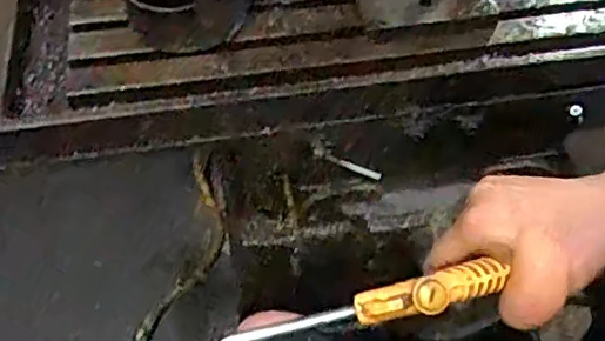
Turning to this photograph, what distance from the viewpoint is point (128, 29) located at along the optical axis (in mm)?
636

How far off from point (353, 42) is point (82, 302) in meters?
0.949

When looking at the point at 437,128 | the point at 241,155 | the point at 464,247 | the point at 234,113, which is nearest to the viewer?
the point at 464,247

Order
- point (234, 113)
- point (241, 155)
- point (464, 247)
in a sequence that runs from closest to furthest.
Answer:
point (464, 247) < point (234, 113) < point (241, 155)

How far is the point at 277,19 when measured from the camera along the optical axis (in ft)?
2.161

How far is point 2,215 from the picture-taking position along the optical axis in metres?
1.334

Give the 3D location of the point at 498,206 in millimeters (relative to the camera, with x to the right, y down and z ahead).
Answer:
(114, 20, 407)

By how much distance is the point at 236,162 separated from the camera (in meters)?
0.766

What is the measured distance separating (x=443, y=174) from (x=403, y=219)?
0.218 feet

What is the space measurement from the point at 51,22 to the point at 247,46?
8.15 inches

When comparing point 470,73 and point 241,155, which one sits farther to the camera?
point 241,155

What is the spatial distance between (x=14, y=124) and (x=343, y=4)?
309 millimetres

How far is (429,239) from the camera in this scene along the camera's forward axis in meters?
0.737

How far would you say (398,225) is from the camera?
73.1 centimetres

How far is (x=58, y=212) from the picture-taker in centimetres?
133.0

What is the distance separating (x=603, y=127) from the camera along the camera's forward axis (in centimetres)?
73.6

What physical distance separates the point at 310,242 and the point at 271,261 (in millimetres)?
54

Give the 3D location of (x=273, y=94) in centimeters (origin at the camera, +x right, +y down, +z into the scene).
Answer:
(-2.5, -6.7, 61.2)

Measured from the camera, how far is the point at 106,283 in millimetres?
1391

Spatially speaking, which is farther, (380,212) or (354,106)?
(380,212)

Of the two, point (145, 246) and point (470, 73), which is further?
point (145, 246)

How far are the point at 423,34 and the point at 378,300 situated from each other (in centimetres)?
32.9

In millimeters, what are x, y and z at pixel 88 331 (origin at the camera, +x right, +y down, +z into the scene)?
(-405, 301, 1379)
